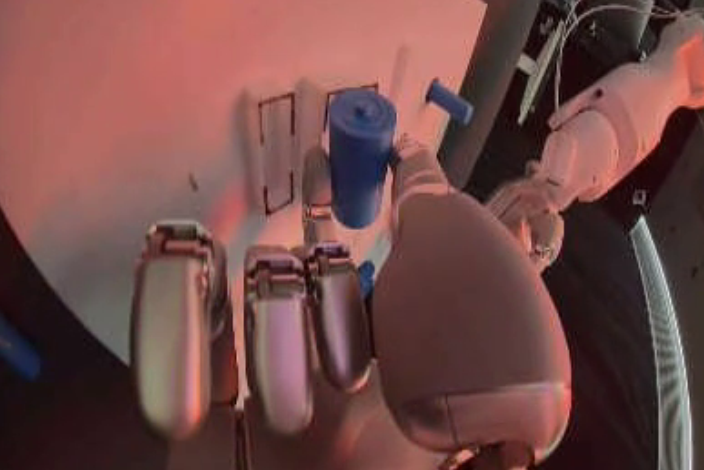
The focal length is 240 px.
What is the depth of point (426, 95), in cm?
22.0
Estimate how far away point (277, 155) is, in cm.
11.8
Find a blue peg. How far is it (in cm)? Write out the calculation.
Location: (450, 101)
Edges: (429, 88), (470, 118)
Size in pixels = √((470 - 429)² + (118 - 88)²) = 51 px
Physical size ≈ 4.4 cm
Depth = focal length · physical size / size in pixels = 240 · 4.4 / 51 = 20.7 cm
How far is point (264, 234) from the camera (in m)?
0.155
